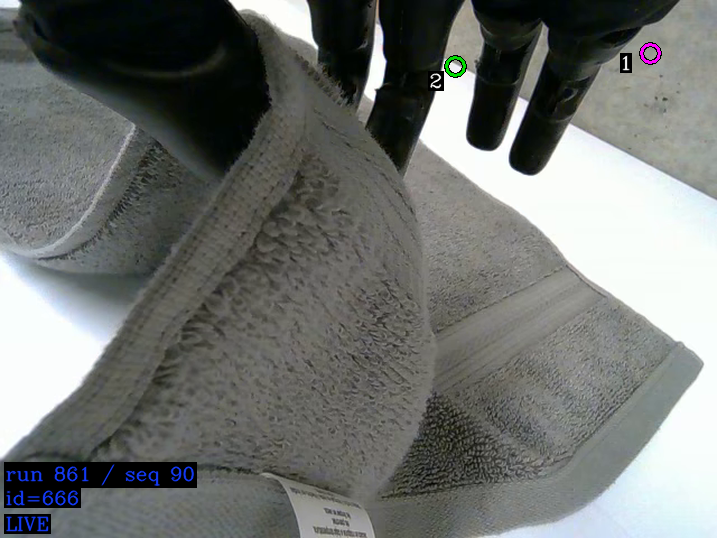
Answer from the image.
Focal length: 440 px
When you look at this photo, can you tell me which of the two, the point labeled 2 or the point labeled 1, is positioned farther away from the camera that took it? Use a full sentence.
Seen from the camera, of the point labeled 2 and the point labeled 1 the further one is the point labeled 2.

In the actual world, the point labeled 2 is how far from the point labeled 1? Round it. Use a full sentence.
The straight-line distance between the point labeled 2 and the point labeled 1 is 27 cm.

